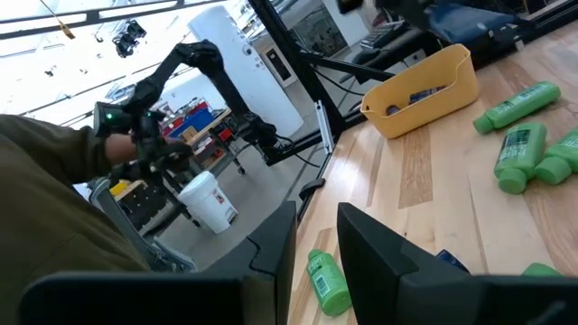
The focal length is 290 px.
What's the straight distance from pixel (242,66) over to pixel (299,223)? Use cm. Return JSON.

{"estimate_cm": 483.6}

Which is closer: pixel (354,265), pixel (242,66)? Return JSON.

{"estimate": "pixel (354,265)"}

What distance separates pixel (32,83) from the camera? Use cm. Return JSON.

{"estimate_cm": 371.2}

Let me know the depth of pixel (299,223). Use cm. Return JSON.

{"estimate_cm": 52.6}

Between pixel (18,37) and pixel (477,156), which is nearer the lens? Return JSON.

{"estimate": "pixel (477,156)"}

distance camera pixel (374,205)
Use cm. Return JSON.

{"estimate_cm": 43.7}

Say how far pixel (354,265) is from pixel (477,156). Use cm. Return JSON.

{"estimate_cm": 38.0}

